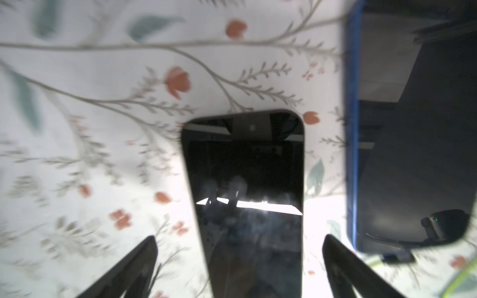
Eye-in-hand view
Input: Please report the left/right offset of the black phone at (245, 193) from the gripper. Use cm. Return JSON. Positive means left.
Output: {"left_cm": -0.5}
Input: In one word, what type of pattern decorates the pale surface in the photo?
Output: Floral
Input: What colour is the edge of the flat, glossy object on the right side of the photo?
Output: Its edge is blue.
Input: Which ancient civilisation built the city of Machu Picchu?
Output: The Inca
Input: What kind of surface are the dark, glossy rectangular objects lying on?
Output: A pale, patterned surface, like a tablecloth
